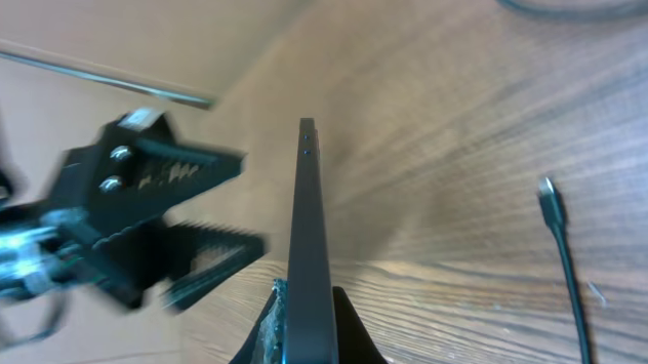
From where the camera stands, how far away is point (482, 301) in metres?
0.231

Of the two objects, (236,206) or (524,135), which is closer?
(524,135)

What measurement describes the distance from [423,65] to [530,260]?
0.598ft

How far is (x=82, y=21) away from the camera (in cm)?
56.5

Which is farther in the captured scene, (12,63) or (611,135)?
(12,63)

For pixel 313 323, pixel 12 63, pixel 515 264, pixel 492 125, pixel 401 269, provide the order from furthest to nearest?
pixel 12 63
pixel 401 269
pixel 492 125
pixel 515 264
pixel 313 323

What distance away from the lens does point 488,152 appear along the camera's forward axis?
0.788 ft

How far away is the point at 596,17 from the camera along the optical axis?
0.196 m

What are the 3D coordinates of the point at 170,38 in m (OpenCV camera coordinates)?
(-0.281, -0.263, 0.601)

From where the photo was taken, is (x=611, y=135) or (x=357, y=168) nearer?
(x=611, y=135)

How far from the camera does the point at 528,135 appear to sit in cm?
21.9

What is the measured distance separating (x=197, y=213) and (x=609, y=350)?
820 mm

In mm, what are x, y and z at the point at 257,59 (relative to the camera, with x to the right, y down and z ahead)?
(-125, -231, 625)

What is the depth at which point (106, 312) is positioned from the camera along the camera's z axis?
2.406 ft

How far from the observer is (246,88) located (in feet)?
2.147

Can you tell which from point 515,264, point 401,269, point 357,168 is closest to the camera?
point 515,264

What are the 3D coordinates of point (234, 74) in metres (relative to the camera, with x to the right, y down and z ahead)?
(-0.194, -0.233, 0.717)

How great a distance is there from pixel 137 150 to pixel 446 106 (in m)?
0.227

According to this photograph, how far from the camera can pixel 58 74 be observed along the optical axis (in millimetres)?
774

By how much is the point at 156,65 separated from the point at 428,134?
2.110 feet

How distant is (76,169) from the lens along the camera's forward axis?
16.3 centimetres

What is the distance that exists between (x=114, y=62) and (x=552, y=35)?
2.565 feet

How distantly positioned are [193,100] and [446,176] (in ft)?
2.574
